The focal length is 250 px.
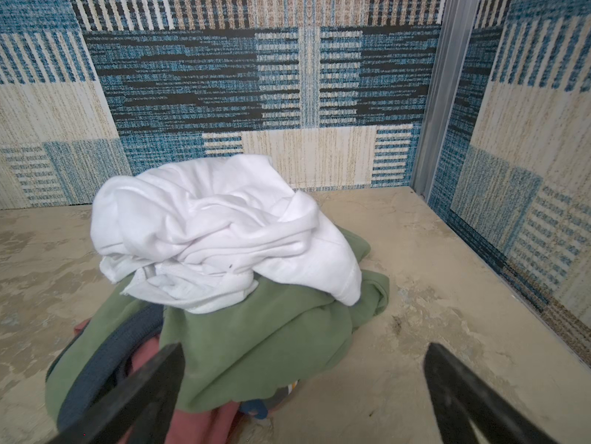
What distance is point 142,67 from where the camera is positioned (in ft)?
1.319

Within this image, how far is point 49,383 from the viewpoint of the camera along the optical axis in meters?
0.168

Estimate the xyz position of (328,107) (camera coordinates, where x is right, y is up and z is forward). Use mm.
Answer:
(60, 193, 446)

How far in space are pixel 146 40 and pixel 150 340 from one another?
41.4cm

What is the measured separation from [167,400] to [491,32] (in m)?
0.500

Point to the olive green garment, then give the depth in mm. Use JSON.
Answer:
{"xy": [260, 346], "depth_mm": 158}

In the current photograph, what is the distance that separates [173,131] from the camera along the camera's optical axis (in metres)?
0.450

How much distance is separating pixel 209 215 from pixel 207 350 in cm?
8.4

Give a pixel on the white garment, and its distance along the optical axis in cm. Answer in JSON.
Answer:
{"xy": [214, 230], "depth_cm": 17.8}

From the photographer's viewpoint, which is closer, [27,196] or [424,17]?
[424,17]

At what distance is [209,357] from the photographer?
14.8 cm

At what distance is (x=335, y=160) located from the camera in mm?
493

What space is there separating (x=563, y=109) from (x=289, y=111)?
0.360m

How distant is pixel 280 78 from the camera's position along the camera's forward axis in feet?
1.380

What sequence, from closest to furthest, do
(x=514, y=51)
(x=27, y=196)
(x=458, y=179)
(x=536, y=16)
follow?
(x=536, y=16) → (x=514, y=51) → (x=458, y=179) → (x=27, y=196)

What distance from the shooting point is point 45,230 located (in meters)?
0.408

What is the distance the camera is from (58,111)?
1.391 feet

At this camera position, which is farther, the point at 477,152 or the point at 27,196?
the point at 27,196

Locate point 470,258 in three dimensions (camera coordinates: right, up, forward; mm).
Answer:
(227, -44, 316)
